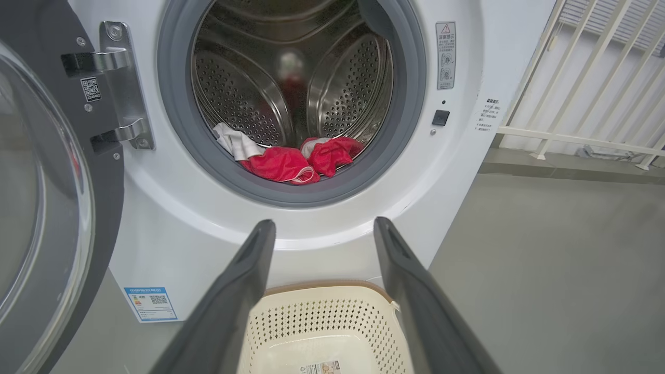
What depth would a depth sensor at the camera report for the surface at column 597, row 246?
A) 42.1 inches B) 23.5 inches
A
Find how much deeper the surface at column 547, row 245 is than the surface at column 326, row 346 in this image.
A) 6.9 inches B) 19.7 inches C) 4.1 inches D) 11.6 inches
B
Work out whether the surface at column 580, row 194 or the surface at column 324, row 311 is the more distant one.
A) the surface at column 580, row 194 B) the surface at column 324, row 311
A
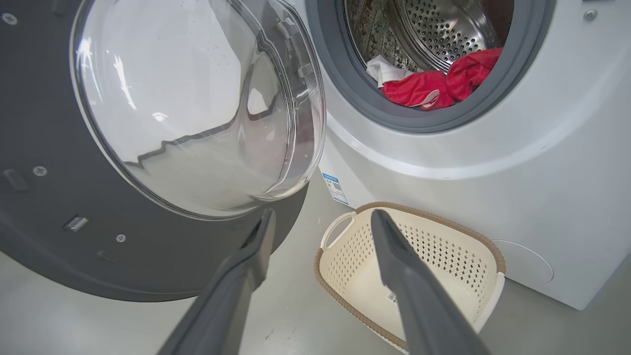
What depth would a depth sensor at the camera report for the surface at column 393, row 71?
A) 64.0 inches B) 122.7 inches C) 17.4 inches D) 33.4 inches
C
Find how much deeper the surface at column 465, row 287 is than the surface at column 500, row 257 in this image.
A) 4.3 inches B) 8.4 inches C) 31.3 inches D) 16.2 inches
A
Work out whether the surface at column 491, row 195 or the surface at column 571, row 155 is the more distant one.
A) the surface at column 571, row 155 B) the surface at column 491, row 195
B
